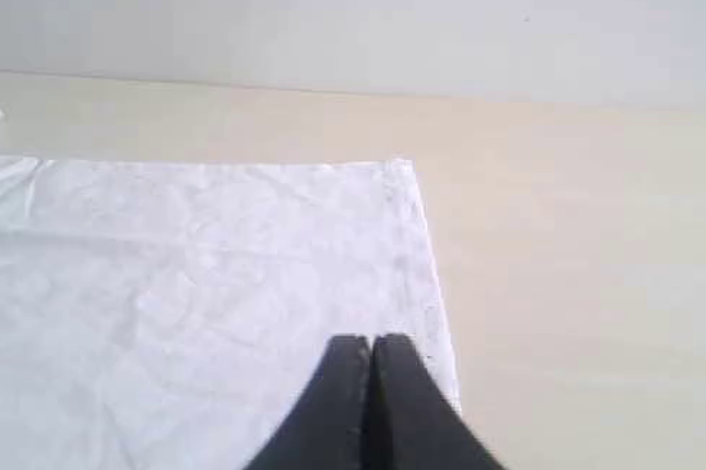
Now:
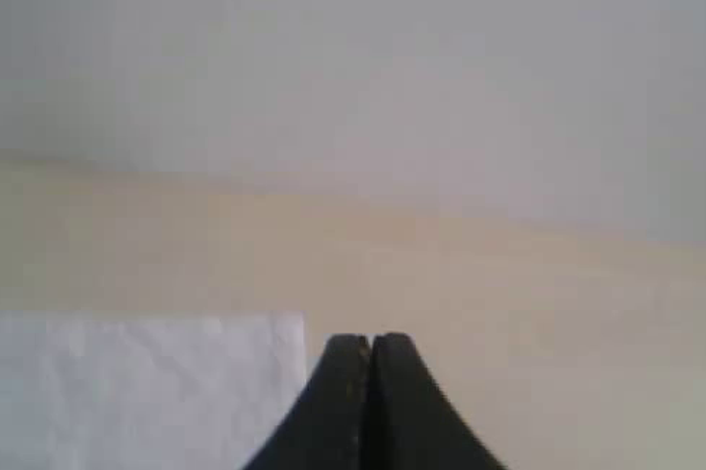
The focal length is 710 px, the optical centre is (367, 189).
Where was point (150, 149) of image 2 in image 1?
[256, 62]
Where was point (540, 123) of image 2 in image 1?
out of view
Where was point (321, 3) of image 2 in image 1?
out of view
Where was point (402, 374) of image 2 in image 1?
on the gripper
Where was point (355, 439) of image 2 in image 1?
on the gripper
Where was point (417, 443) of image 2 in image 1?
on the gripper
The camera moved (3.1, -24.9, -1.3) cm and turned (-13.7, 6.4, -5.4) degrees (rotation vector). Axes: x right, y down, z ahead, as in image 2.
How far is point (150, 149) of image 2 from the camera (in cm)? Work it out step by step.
In image 1: (256, 62)
Lens distortion: small
With the camera's turn undone = (256, 62) rotated by (13.7, -6.4, 5.4) degrees = (183, -146)
Parallax in y = -146 − 149 = -295 px
Pixels from centre = -146 − 189 = -335 px
Depth = (focal length × move down − pixels from centre × move ahead) ÷ parallax = (710 × (-24.9) − (-335) × (-1.3)) ÷ (-295) = (-17679 − 435.5) ÷ (-295) = -18114.5 ÷ (-295) = 61.4 cm
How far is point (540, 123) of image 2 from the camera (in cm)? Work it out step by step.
In image 1: out of view, so can't triangulate
Depth by eye ≈ 57.4 cm
